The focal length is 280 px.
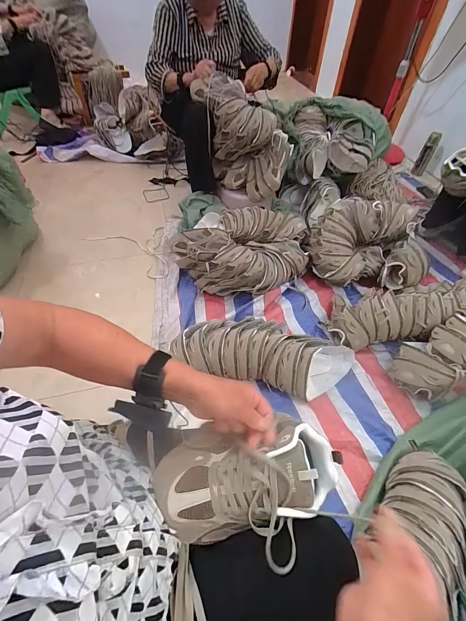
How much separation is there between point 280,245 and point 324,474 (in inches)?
35.00

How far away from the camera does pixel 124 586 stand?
233mm

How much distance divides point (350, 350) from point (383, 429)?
23.5 cm

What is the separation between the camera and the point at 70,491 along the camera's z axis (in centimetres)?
22.6

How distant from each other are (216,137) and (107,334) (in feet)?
3.486

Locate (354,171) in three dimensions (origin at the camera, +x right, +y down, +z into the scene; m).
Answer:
(0.575, -0.659, 1.342)

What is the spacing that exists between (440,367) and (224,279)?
2.331 feet

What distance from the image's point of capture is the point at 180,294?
1129mm

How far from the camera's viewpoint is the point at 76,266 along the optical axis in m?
1.218

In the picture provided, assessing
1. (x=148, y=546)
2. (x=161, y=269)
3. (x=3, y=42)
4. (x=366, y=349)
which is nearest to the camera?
(x=148, y=546)

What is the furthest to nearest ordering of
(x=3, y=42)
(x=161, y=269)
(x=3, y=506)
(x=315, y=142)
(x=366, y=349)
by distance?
(x=3, y=42) → (x=315, y=142) → (x=161, y=269) → (x=366, y=349) → (x=3, y=506)

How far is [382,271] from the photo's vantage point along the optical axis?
1.080 meters

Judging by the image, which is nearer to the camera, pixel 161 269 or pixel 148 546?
pixel 148 546

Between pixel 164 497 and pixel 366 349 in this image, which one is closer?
pixel 164 497

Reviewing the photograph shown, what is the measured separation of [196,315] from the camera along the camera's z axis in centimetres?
107.8

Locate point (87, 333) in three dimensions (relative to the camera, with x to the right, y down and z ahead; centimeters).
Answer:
(-17.2, 2.7, 33.6)

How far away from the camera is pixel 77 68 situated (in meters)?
1.928

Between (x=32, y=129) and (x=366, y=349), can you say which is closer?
(x=366, y=349)

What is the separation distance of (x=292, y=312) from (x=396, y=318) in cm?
33.4

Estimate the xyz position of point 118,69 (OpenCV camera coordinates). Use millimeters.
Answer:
(-832, -1750, 2063)

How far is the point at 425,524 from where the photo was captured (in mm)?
555

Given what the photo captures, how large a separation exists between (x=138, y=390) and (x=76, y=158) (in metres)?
2.110

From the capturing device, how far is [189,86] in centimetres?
113.4
